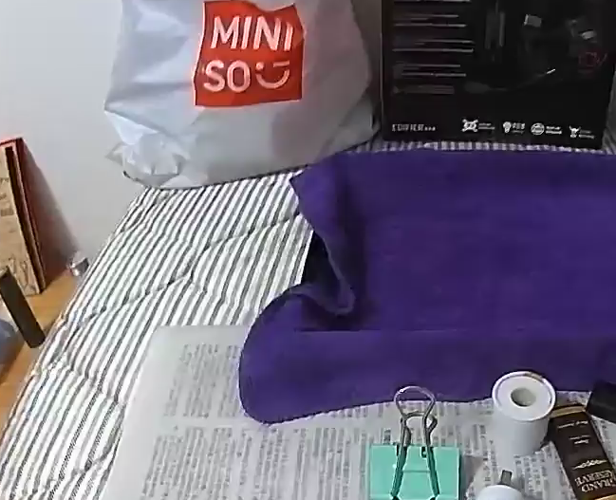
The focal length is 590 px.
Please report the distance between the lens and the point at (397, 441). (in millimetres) 274mm
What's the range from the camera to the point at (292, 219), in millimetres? 460mm
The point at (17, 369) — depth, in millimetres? 643mm
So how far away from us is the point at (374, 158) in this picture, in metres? 0.444m
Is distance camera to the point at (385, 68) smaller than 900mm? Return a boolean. true
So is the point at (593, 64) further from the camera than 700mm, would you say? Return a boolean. false
